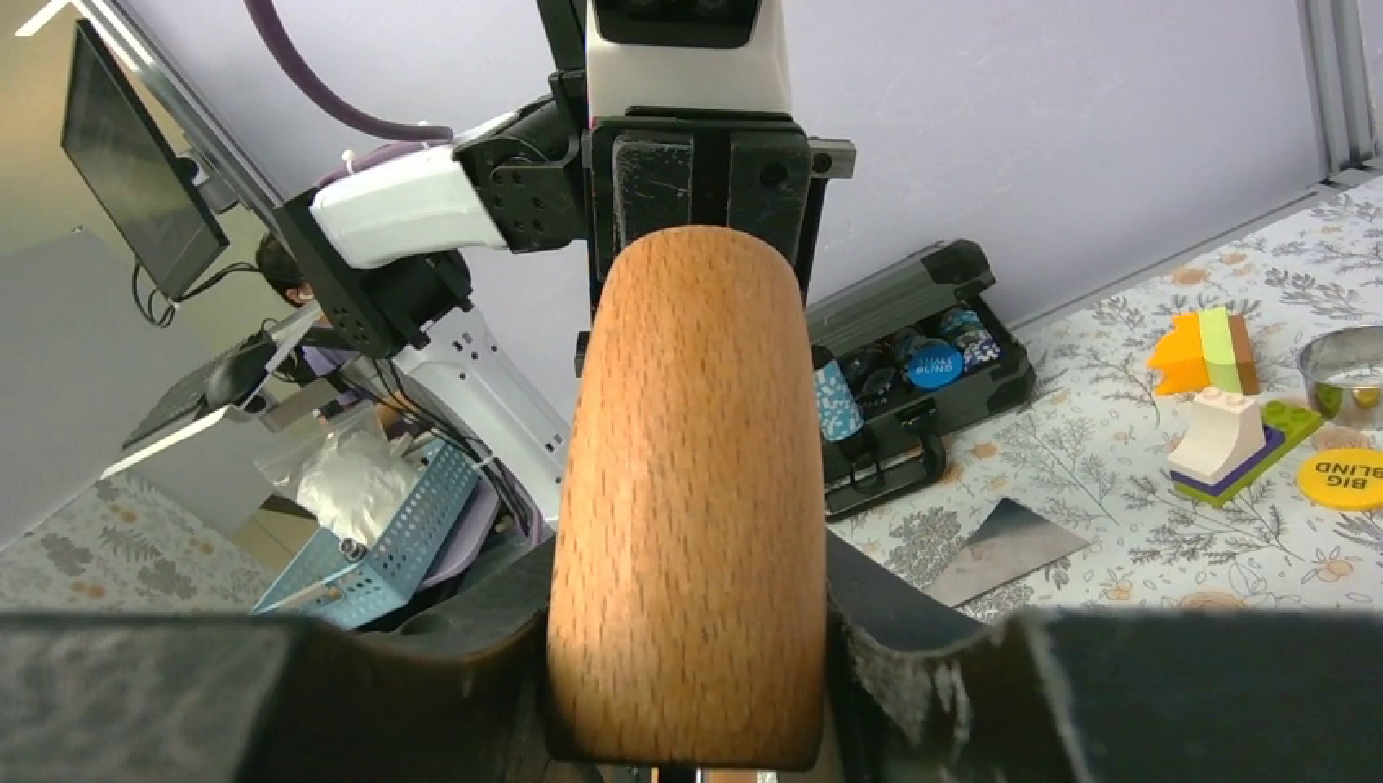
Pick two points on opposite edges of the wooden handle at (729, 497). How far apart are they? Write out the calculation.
Physical size ≈ 3.0 cm
Opposite edges: (564, 491), (822, 501)
Size in the image = √((822 - 564)² + (501 - 491)²) = 258 px
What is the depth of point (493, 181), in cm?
32.7
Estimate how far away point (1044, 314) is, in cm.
77.9
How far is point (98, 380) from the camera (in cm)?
167.4
